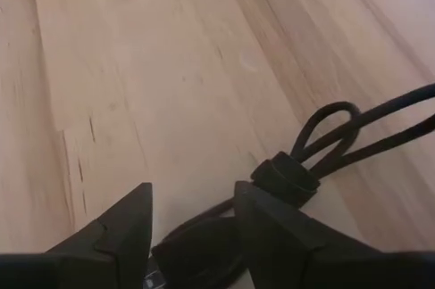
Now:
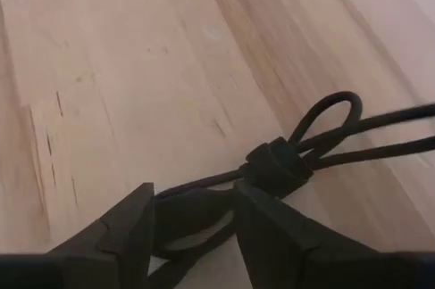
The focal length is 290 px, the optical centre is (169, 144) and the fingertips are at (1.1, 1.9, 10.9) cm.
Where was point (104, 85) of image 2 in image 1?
[135, 114]
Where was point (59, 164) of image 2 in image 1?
[89, 192]
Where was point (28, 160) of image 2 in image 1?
[59, 185]
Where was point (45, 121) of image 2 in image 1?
[77, 147]
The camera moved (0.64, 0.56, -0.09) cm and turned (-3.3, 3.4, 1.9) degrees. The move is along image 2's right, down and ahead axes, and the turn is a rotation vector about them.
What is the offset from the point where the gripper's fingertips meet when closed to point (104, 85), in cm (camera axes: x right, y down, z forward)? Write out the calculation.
Same point in image 1: (135, 114)
Lens distortion: small
Corrected for the turn = (135, 114) rotated by (3.3, -3.4, -1.9) degrees = (116, 98)
Disparity in y = 98 − 85 = 13 px
Pixels from centre = 98 − 144 = -46 px
Depth = (focal length × move down − pixels from centre × move ahead) ÷ disparity = (290 × 0.56 − (-46) × (-0.09)) ÷ 13 = (162.4 − 4.14) ÷ 13 = 158.26 ÷ 13 = 12.2 cm
Right of the camera = (x − centre x) × depth ÷ focal length = (104 − 169) × 12.2 ÷ 290 = -2.7 cm
Down from the camera = (y − centre y) × depth ÷ focal length = (85 − 144) × 12.2 ÷ 290 = -2.5 cm
Offset = (right, down, depth) − fingertips = (-2.7, -2.5, 12.2) − (1.1, 1.9, 10.9) = (-3.8, -4.4, 1.3) cm
Between the fingers? no
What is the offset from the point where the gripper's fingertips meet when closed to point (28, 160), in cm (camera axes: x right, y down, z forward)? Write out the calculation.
Same point in image 1: (59, 185)
Lens distortion: small
Corrected for the turn = (59, 185) rotated by (3.3, -3.4, -1.9) degrees = (41, 173)
Disparity in x = 41 − 28 = 13 px
Pixels from centre = 41 − 169 = -128 px
Depth = (focal length × move right − pixels from centre × move ahead) ÷ disparity = (290 × 0.64 − (-128) × (-0.09)) ÷ 13 = (185.6 − 11.52) ÷ 13 = 174.08 ÷ 13 = 13.4 cm
Right of the camera = (x − centre x) × depth ÷ focal length = (28 − 169) × 13.4 ÷ 290 = -6.5 cm
Down from the camera = (y − centre y) × depth ÷ focal length = (160 − 144) × 13.4 ÷ 290 = 0.7 cm
Offset = (right, down, depth) − fingertips = (-6.5, 0.7, 13.4) − (1.1, 1.9, 10.9) = (-7.6, -1.2, 2.5) cm
Between the fingers? no
